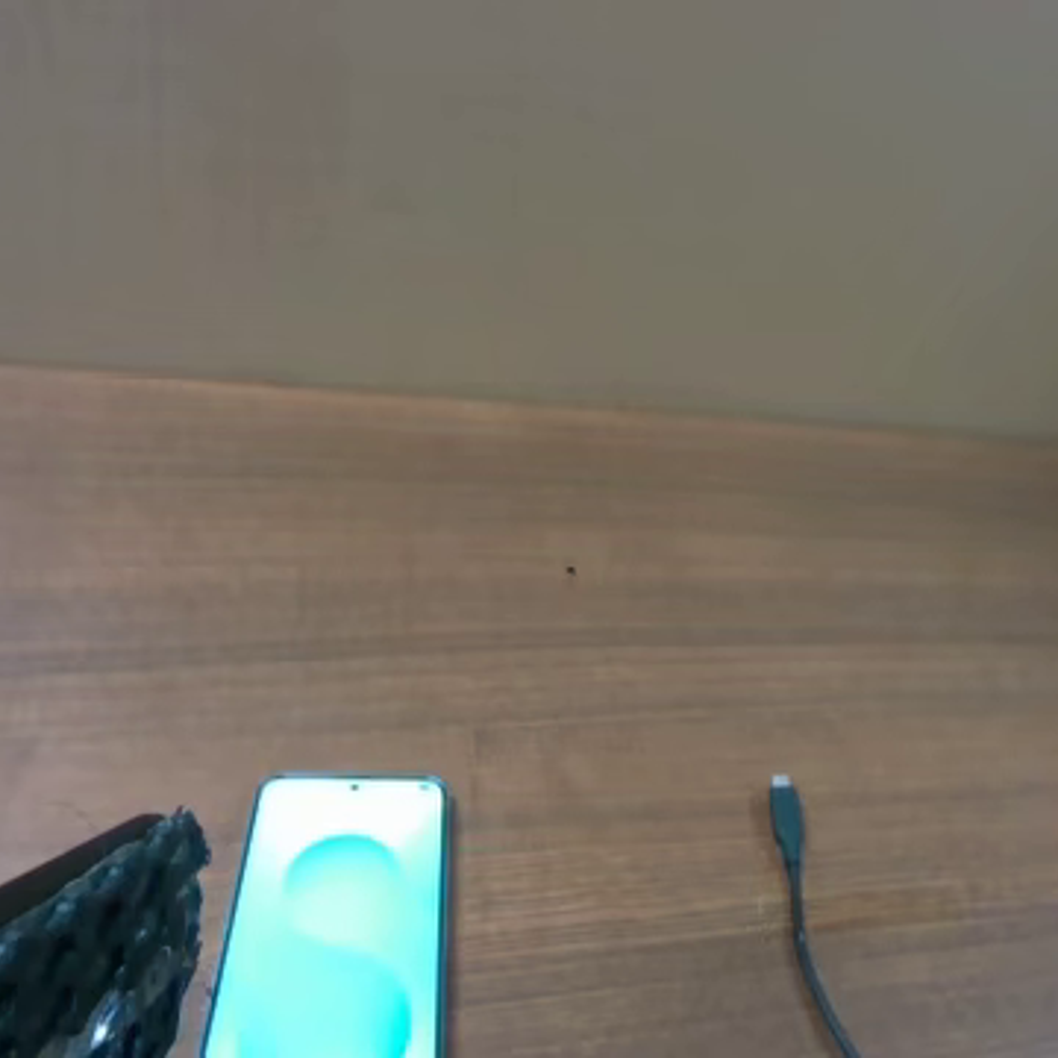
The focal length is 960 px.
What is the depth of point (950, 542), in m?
0.60
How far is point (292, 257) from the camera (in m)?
0.55
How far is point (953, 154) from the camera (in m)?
0.60
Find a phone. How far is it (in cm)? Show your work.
Location: (330, 983)
Edges: (230, 916), (445, 916)
Apparent size = 445 - 230 = 215 px
Real size ~ 6.9 cm
Distance = focal length * real size / apparent size = 960 * 6.9 / 215 = 30.8 cm
